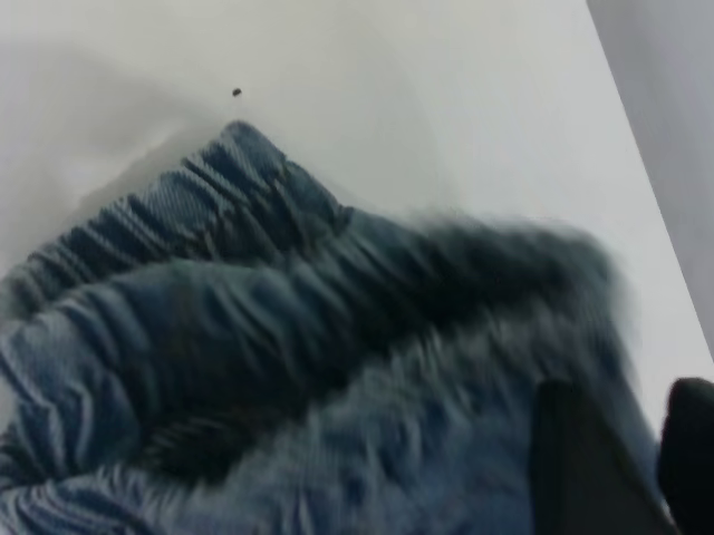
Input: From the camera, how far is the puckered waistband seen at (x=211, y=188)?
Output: 8.2 in.
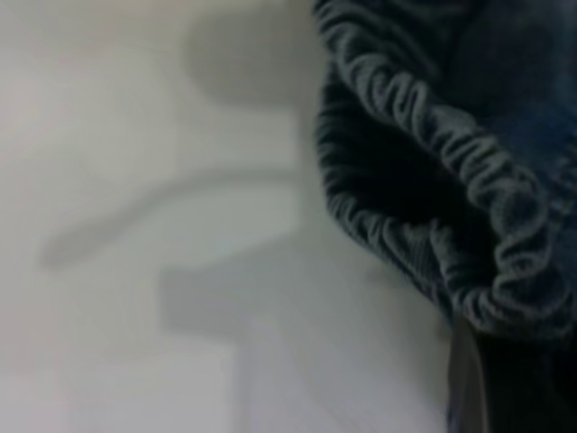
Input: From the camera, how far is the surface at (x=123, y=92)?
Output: 6.8 in.
